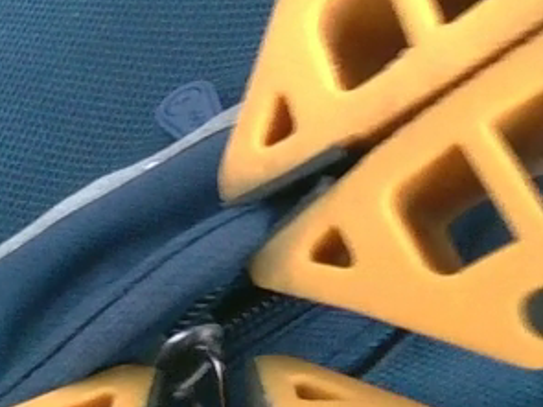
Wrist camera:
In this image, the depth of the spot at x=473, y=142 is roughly 2.6 in.
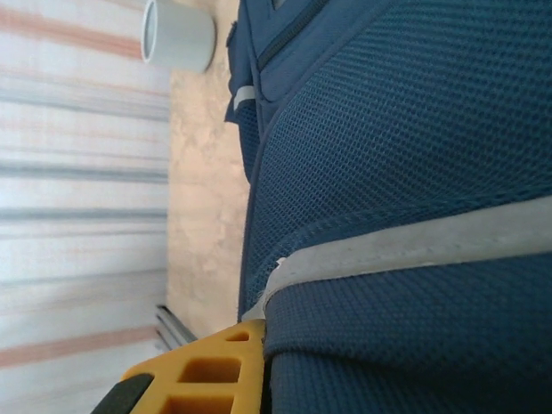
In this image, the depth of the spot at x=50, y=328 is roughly 23.0 in.
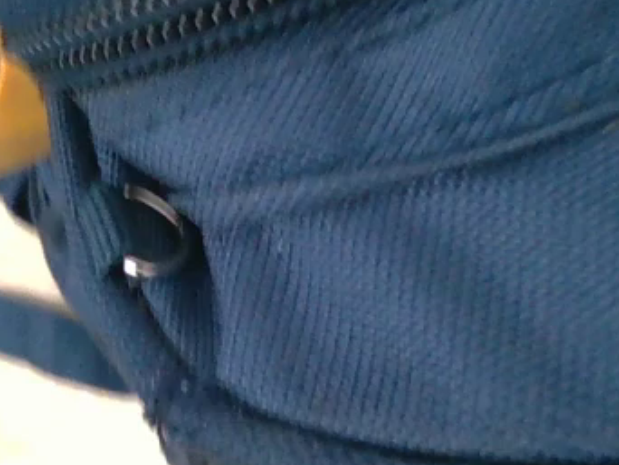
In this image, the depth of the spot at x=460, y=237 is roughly 2.5 in.
